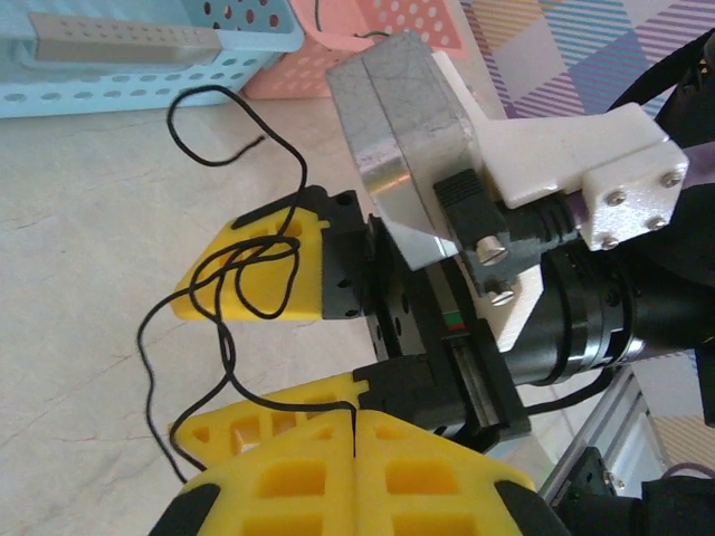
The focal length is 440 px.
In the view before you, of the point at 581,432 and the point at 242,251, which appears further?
the point at 581,432

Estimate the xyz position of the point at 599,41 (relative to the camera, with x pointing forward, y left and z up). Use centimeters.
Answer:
(59.3, -33.9, 31.1)

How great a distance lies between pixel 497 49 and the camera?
0.686 metres

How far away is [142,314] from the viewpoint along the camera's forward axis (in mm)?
234

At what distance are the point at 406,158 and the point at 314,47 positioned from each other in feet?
0.732

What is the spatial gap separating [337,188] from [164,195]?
0.141 meters

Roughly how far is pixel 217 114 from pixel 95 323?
16.2 cm

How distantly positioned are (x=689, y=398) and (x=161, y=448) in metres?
0.702

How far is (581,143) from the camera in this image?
85 mm

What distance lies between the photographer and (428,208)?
0.277ft

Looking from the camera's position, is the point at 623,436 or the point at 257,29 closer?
the point at 257,29

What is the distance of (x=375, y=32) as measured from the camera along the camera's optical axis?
17.19 inches

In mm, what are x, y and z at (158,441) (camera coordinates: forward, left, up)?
(220, 98, -87)

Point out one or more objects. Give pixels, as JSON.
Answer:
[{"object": "thin black cable", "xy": [225, 347]}]

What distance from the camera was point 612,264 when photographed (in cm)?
15.1

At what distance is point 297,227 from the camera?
160 mm

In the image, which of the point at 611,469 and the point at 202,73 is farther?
the point at 611,469

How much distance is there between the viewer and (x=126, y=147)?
0.833 feet
